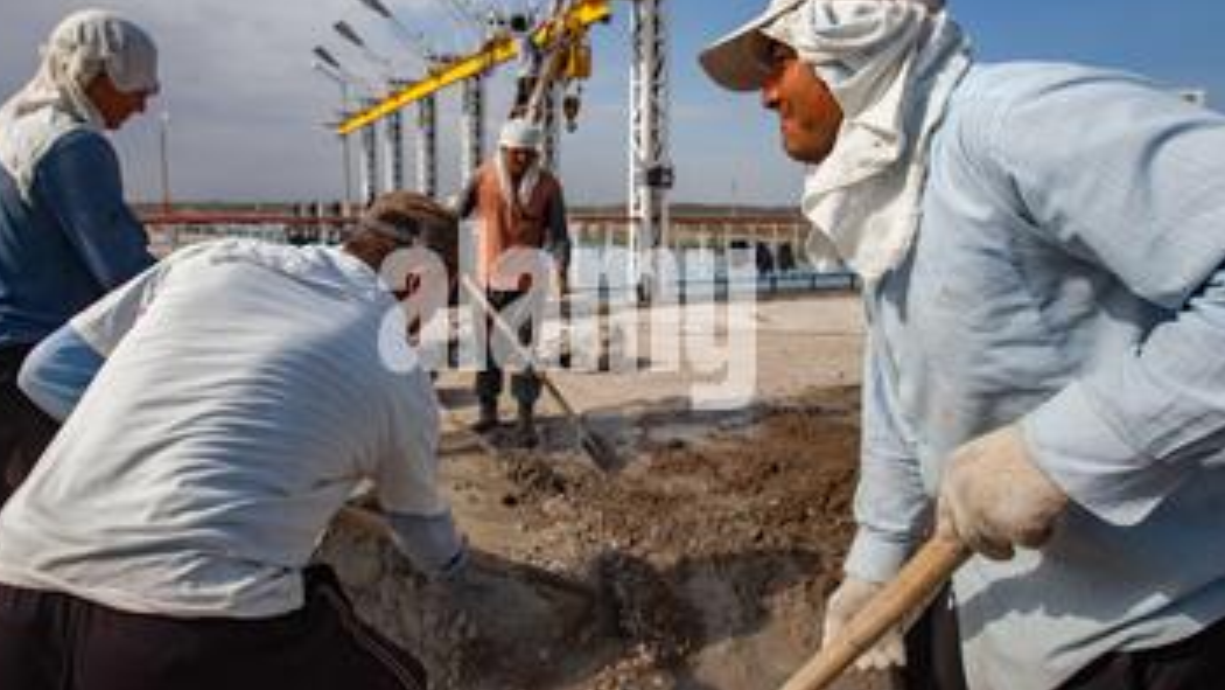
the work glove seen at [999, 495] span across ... 12 cm.
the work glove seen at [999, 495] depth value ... 104 cm.
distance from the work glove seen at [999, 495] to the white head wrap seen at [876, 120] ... 44 cm.
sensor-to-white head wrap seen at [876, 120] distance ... 112 cm.
